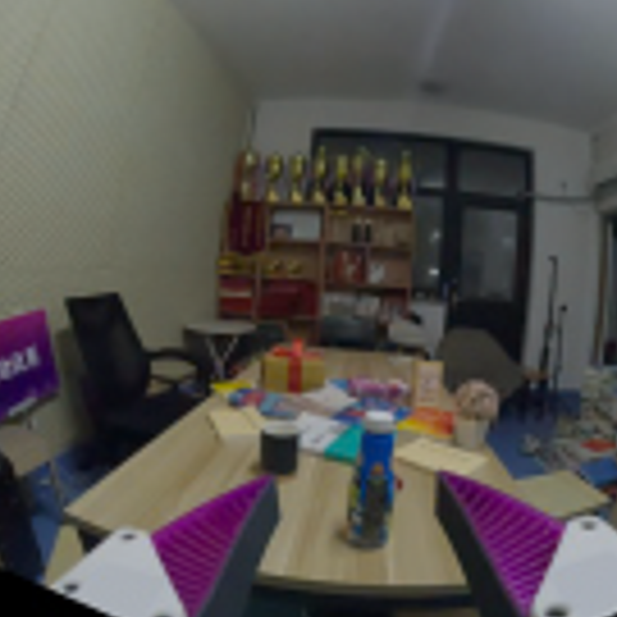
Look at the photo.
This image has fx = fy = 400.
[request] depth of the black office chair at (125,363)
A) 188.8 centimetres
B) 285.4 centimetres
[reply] A
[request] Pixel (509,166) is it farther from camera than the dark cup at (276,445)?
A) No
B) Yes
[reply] B
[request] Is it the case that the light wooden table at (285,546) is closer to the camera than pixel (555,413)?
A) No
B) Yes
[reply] B
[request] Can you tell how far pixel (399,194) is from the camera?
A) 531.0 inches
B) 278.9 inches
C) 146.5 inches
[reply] C
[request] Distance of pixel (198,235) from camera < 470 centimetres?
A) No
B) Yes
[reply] B
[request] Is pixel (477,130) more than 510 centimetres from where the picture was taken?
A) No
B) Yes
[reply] A
